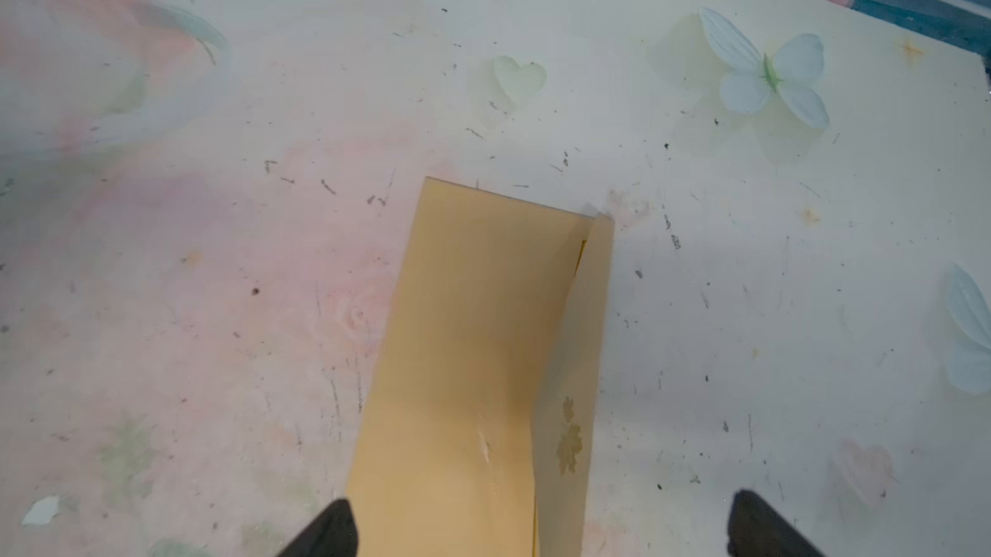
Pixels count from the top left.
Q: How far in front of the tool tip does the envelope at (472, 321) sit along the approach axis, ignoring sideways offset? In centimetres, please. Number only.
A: 13
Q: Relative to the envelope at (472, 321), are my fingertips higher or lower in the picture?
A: lower
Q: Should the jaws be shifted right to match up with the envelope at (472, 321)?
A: no
